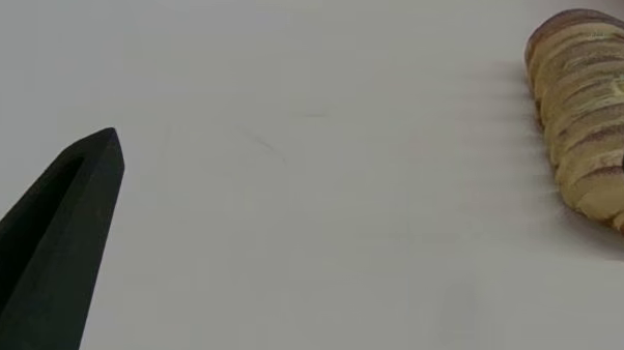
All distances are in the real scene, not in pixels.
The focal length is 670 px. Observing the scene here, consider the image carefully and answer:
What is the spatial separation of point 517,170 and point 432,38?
4.76 inches

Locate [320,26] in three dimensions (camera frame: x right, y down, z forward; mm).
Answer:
(6, -89, 400)

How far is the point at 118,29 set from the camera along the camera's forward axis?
38.7 cm

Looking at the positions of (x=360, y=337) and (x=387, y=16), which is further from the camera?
(x=387, y=16)

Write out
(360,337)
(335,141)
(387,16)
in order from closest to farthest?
(360,337), (335,141), (387,16)

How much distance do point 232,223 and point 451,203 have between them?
0.093m

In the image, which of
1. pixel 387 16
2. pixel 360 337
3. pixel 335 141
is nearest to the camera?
pixel 360 337

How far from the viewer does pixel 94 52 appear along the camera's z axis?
0.368 meters

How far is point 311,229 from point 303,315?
4.3 centimetres

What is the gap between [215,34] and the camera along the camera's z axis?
38.7 cm

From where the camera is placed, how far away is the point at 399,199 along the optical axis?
11.33 inches

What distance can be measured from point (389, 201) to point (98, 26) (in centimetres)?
21.1

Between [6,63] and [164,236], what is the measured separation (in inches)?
6.26

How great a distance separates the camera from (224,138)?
315 millimetres

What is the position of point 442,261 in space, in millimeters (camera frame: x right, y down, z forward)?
(51, 34, 261)

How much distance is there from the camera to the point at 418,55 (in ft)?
1.245

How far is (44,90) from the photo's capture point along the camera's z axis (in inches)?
13.32

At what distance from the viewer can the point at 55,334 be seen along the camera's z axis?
88mm

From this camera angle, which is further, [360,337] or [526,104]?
[526,104]

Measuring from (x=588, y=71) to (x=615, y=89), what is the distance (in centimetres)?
1.9

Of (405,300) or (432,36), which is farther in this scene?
(432,36)

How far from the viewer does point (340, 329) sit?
9.26 inches

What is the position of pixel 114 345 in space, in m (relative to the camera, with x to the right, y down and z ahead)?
(-0.066, 0.057, 0.227)
